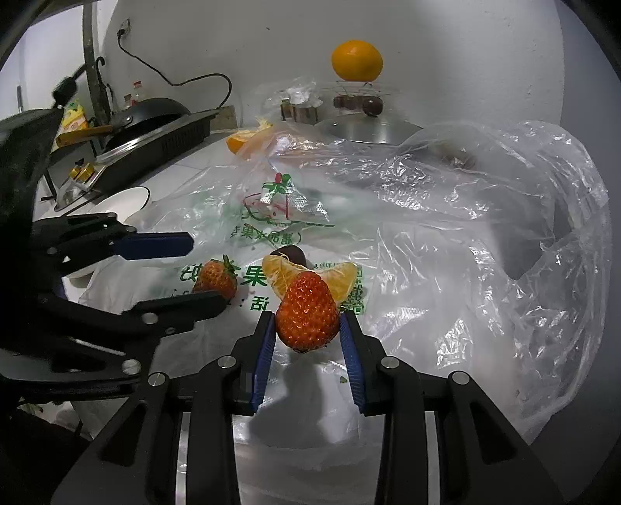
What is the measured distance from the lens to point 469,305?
0.370 ft

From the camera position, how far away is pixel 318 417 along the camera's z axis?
0.366 feet

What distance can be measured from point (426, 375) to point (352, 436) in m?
0.067

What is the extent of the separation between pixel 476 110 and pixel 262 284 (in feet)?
1.894

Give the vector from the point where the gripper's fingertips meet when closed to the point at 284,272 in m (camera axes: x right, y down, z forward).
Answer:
(-0.015, -0.024, 0.020)

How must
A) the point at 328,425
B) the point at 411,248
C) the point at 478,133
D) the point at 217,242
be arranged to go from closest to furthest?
1. the point at 478,133
2. the point at 328,425
3. the point at 411,248
4. the point at 217,242

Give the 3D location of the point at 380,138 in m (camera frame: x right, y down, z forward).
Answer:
(0.104, -0.164, 0.299)

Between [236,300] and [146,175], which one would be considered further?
[146,175]

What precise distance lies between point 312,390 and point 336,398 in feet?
0.049

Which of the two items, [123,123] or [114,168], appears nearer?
[114,168]

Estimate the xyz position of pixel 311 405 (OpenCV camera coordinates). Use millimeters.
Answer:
(2, 87, 117)

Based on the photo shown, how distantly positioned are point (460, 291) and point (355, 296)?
76mm

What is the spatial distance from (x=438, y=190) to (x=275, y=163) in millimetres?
138

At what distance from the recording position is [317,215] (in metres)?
0.188

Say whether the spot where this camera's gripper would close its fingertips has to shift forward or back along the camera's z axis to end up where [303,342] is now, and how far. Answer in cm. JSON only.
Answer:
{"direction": "back", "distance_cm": 2.2}

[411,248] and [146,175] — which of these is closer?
[411,248]

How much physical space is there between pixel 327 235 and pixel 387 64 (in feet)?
1.587

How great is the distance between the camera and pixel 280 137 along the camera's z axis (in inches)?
8.01

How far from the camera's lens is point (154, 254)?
14.4 cm

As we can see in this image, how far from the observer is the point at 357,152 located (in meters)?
0.165

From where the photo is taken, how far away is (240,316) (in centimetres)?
16.5

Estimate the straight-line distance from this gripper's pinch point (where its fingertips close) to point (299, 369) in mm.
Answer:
35

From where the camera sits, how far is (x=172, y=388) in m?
0.063

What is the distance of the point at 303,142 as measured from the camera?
19.1 centimetres

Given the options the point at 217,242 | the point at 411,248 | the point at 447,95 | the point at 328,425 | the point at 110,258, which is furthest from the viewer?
the point at 447,95

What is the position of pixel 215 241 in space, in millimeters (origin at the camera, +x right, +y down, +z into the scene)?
(-79, -11, 194)

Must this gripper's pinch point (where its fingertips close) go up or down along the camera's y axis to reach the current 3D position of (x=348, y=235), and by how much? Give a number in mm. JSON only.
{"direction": "up", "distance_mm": 51}
